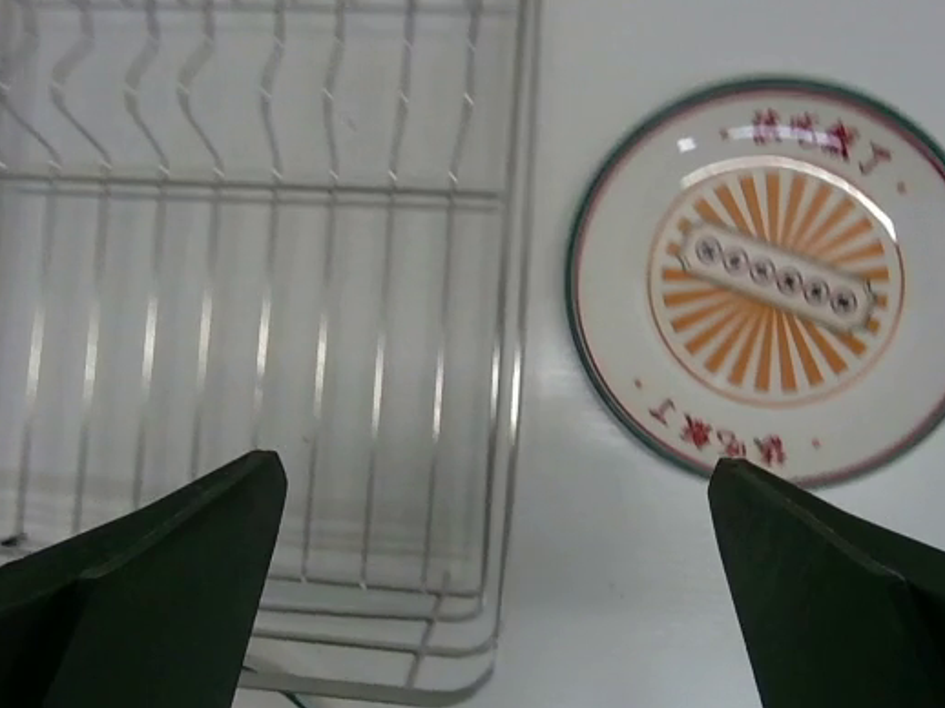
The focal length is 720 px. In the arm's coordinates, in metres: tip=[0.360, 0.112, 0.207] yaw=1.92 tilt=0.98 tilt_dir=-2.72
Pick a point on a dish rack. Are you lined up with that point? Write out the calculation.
Dish rack: pixel (256, 192)
Spot straight below the gripper: (543, 459)
Offset right in the picture ≈ -0.150 m
Offset up in the picture ≈ 0.142 m
Picture right, in the arm's axes = (cos(yaw), sin(yaw)) = (cos(1.92), sin(1.92)) = (-0.342, 0.940)
Picture up, in the arm's axes = (-sin(yaw), cos(yaw)) = (-0.940, -0.342)
Move = offset right × picture right + offset up × picture up = -0.150 × (-0.342, 0.940) + 0.142 × (-0.940, -0.342) = (-0.082, -0.190) m
New position = tip + move = (0.360, 0.112) + (-0.082, -0.190) = (0.278, -0.078) m
Distance to move = √((-0.082)² + (-0.190)²) = 0.207 m
Lined up (within 0.02 m)? 0.207 ≥ 0.02, so no
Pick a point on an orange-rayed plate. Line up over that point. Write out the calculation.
Orange-rayed plate: pixel (781, 276)
Spot straight below the gripper: (543, 459)
Offset right in the picture ≈ 0.121 m
Offset up in the picture ≈ 0.090 m
Picture right, in the arm's axes = (cos(yaw), sin(yaw)) = (cos(1.92), sin(1.92)) = (-0.342, 0.940)
Picture up, in the arm's axes = (-sin(yaw), cos(yaw)) = (-0.940, -0.342)
Move = offset right × picture right + offset up × picture up = 0.121 × (-0.342, 0.940) + 0.090 × (-0.940, -0.342) = (-0.126, 0.083) m
New position = tip + move = (0.360, 0.112) + (-0.126, 0.083) = (0.234, 0.195) m
Distance to move = √((-0.126)² + 0.083²) = 0.151 m
Lined up already (within 0.02 m)? 0.151 ≥ 0.02, so no
